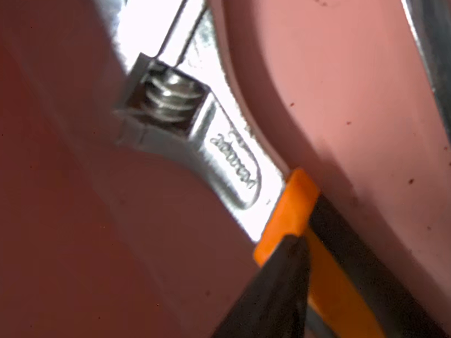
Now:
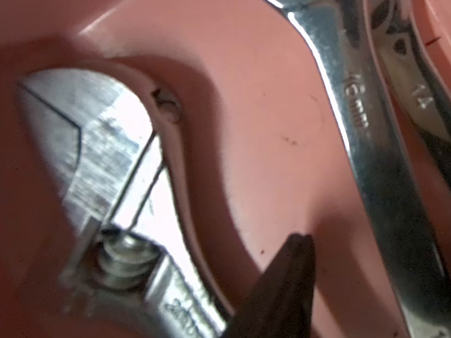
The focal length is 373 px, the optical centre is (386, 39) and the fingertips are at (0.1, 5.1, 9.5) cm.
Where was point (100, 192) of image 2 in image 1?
[148, 31]
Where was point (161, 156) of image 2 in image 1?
out of view
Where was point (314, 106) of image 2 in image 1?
out of view
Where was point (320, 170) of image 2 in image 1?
[349, 30]
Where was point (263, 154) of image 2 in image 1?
[296, 15]
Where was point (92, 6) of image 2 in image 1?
out of view
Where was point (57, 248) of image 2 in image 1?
[108, 82]
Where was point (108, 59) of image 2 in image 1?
out of view
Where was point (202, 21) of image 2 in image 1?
out of view
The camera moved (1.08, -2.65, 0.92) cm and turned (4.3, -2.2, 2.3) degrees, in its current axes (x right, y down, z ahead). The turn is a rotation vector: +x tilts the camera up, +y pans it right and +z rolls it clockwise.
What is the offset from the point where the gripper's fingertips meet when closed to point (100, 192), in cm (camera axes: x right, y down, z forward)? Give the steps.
In image 1: (148, 31)
Lens distortion: small, but non-square pixels can throw off triangulation
Estimated depth ≈ 9.1 cm
Right of the camera ≈ -7.0 cm
Down from the camera ≈ 3.5 cm
From the fingertips = (right, down, depth) - fingertips = (-7.0, 3.5, 9.1) - (0.1, 5.1, 9.5) = (-7.1, -1.6, -0.4) cm
Would closing now pinch that exact spot? no
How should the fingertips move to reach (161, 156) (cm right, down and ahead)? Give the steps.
In image 1: out of view, so can't triangulate
Estimated depth ≈ 9.1 cm
Right of the camera = (x - centre x) * depth / focal length = (161 - 386) * 9.1 / 373 = -5.5 cm
Down from the camera = (y - centre y) * depth / focal length = (156 - 39) * 9.1 / 373 = 2.9 cm
From the fingertips = (right, down, depth) - fingertips = (-5.5, 2.9, 9.1) - (0.1, 5.1, 9.5) = (-5.6, -2.2, -0.4) cm
Would closing now pinch that exact spot? no
